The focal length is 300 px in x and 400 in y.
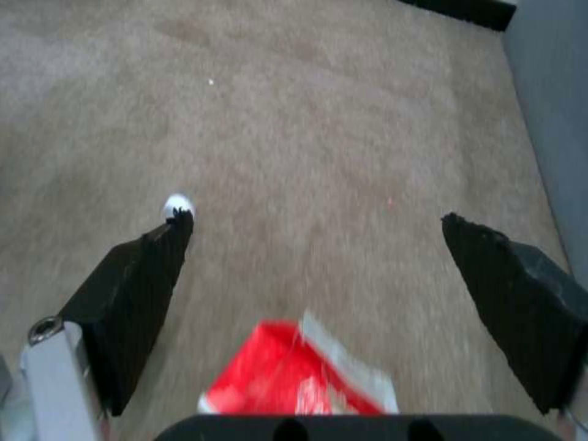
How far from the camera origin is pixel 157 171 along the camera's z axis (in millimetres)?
380

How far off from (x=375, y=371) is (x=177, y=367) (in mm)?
182

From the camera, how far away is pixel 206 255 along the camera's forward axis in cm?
32.6

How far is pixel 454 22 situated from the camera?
74.6 cm

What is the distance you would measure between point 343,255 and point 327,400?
0.148m

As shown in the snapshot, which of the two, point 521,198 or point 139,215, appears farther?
point 521,198

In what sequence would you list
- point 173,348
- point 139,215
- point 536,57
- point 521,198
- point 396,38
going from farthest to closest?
1. point 396,38
2. point 536,57
3. point 521,198
4. point 139,215
5. point 173,348

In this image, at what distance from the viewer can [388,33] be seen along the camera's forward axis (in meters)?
0.669

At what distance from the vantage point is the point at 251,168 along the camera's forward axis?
402mm

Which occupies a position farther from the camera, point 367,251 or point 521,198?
point 521,198

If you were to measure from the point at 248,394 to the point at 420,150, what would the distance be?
379 millimetres

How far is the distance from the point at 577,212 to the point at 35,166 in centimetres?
68.1

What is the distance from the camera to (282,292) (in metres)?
0.313

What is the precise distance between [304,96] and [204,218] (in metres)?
0.250

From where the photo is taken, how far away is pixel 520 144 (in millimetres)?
505

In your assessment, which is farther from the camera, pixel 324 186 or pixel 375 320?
pixel 324 186

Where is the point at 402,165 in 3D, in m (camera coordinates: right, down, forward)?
(0.161, -0.065, 0.441)

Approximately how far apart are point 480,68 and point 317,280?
1.867ft

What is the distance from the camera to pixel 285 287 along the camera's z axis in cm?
31.7

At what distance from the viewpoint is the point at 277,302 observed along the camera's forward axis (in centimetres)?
30.7

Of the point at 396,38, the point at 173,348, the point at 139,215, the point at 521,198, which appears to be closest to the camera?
the point at 173,348

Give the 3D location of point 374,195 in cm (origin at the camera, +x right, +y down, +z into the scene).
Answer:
(10.9, -2.8, 40.2)

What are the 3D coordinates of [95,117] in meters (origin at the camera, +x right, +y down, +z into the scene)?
(-0.280, -0.112, 0.419)
